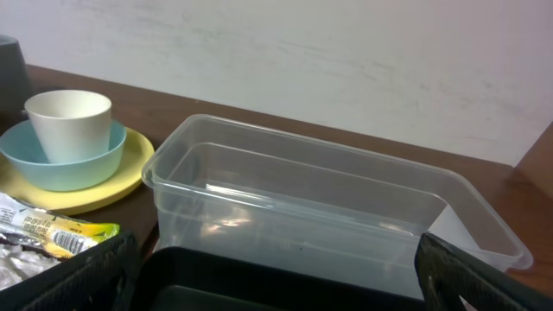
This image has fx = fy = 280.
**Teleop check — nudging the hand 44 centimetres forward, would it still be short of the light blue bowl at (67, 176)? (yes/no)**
No

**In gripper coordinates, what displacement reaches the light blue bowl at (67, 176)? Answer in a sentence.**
The fingertips will meet the light blue bowl at (67, 176) after a gripper-frame move of 21.7 centimetres to the left, 7.1 centimetres down and 18.1 centimetres forward.

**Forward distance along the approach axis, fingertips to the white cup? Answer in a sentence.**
Only counting the approach direction, the white cup is forward of the fingertip plane by 19.3 centimetres.

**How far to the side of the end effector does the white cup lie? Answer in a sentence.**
Laterally, the white cup lies away from the gripper tips by 20.5 centimetres to the left.

